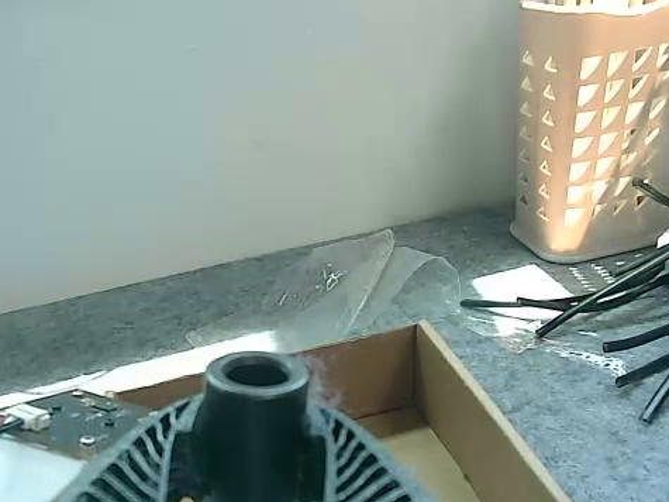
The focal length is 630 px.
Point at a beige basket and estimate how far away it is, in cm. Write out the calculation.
Pixel: (609, 110)
Endpoints: (611, 253), (621, 10)
Span in the image = √((621 - 611)² + (253 - 10)²) = 243 px
Real span ≈ 15.7 cm
Depth = focal length × real span / span in the image = 630 × 15.7 / 243 = 40.7 cm
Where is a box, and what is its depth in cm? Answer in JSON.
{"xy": [483, 440], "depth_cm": 25.2}
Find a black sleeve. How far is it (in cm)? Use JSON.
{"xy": [252, 440], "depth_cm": 11.0}
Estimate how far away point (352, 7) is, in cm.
43.3
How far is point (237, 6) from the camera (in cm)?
41.6
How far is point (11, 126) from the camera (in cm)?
41.7
